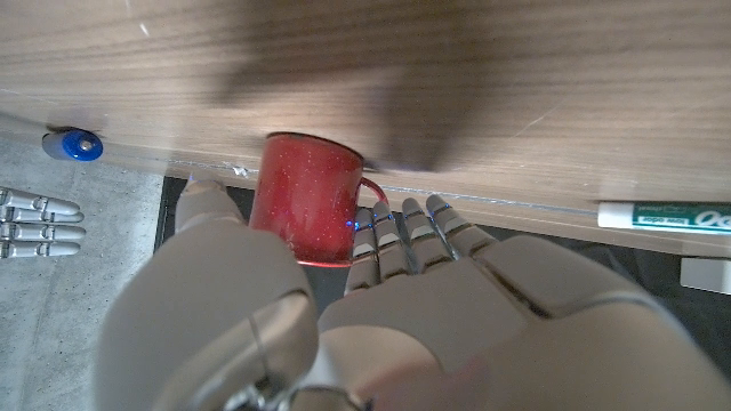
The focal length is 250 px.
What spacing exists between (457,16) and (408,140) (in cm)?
8.7

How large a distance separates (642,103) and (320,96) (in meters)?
0.12

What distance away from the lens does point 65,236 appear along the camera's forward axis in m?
0.31

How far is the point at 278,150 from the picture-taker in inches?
6.76

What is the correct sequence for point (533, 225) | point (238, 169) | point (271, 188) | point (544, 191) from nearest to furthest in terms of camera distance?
1. point (271, 188)
2. point (544, 191)
3. point (238, 169)
4. point (533, 225)

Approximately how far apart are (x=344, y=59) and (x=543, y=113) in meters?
0.08

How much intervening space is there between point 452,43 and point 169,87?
14.5 cm

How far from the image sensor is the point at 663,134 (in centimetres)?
9.8

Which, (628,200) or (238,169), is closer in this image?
(628,200)

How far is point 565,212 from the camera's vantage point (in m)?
0.26

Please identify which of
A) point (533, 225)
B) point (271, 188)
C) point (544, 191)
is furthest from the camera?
point (533, 225)

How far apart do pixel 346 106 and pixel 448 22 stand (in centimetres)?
6.3

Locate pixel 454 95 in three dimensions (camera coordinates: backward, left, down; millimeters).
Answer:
(-98, -36, -41)

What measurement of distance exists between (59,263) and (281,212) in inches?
34.81

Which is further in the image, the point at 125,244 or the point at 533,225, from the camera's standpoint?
the point at 125,244

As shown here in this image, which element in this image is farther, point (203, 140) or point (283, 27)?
point (203, 140)

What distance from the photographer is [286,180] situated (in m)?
0.17

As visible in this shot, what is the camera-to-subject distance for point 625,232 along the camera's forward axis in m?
0.31

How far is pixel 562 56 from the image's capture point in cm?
7.1

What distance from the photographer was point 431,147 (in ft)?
0.51

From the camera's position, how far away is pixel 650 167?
12.7 centimetres

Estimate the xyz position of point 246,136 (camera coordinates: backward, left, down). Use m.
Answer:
(-0.202, 0.090, -0.055)

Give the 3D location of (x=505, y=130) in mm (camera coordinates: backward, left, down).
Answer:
(-117, -67, -35)
